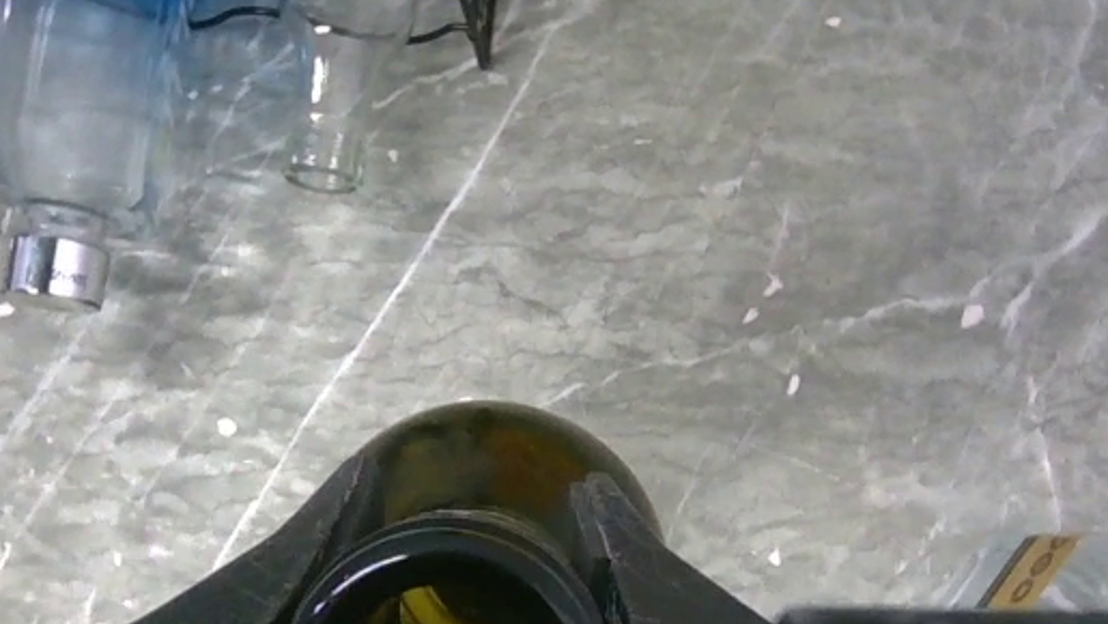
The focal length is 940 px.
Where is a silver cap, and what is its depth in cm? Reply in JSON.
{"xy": [59, 267], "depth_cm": 33.2}
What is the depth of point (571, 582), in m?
0.107
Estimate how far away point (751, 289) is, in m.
0.373
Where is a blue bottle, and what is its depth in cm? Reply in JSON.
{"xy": [78, 74], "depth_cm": 33.2}
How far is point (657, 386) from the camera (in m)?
0.370
